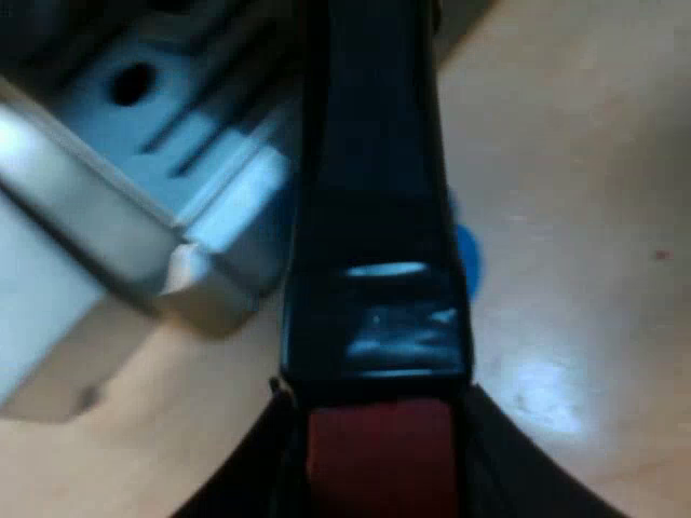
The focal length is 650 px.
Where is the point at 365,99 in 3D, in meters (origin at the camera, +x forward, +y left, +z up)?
(0.099, -0.002, 0.027)

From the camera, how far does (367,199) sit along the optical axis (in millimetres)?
93

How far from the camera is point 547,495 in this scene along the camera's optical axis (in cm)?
7.7

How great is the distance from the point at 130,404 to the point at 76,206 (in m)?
0.085

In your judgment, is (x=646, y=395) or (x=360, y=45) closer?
(x=360, y=45)

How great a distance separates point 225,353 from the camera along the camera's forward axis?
27.6 cm

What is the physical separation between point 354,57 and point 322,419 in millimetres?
55

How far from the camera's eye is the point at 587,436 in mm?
244

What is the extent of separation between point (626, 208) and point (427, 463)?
21.4 cm

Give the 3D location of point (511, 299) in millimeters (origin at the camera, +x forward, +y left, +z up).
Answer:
(265, -64, -10)

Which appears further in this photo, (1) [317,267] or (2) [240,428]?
(2) [240,428]

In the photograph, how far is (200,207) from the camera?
0.239 m

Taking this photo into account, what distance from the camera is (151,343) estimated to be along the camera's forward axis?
0.282 metres

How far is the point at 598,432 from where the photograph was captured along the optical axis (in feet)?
0.800

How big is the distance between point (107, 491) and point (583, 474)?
18.5 centimetres

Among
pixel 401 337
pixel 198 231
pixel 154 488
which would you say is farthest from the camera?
pixel 154 488

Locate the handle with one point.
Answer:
(466, 259)

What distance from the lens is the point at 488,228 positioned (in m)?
0.276
